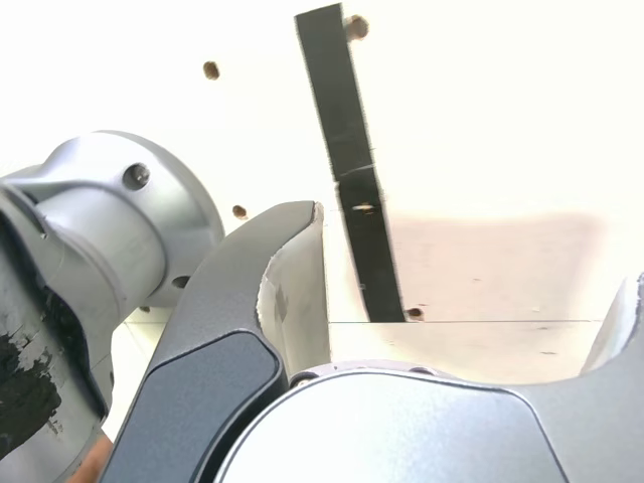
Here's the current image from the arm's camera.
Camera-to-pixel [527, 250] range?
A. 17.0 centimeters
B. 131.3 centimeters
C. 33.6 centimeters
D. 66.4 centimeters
A
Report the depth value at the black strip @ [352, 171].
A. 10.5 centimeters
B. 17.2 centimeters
B
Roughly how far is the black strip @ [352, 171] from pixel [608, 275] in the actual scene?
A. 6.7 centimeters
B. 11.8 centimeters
B
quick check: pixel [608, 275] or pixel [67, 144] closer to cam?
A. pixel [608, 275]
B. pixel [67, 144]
A
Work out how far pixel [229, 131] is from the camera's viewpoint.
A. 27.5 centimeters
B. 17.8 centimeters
B
